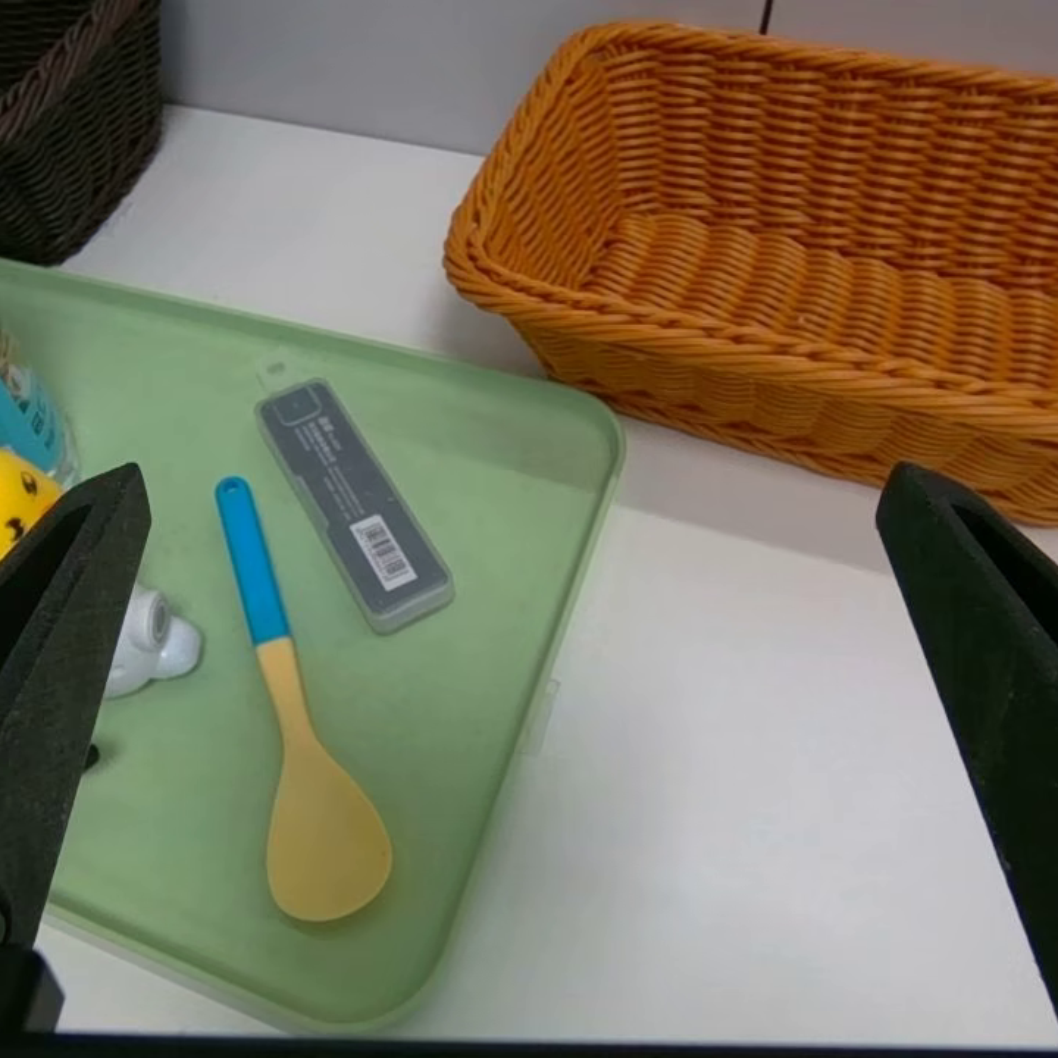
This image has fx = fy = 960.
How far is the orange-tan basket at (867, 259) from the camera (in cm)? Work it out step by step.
Physical size ≈ 17.9 cm
Edge pixels: (877, 482), (936, 63)
Size in pixels = √((936 - 877)² + (482 - 63)²) = 423 px
Depth = focal length · physical size / size in pixels = 960 · 17.9 / 423 = 40.6 cm
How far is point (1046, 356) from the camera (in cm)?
40.2
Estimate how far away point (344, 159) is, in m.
0.542
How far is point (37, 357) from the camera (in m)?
0.466
